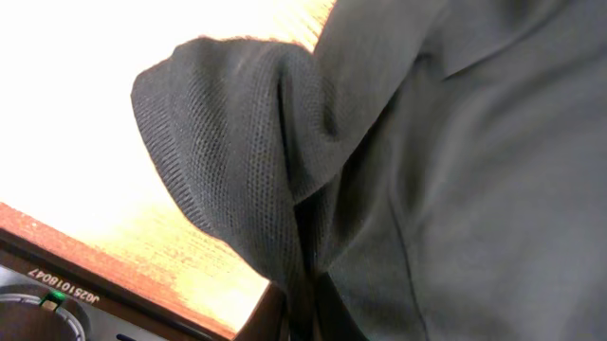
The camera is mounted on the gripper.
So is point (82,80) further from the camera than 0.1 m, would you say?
Yes.
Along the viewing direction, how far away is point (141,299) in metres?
Roughly 0.233 m.
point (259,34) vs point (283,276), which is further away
Probably point (259,34).
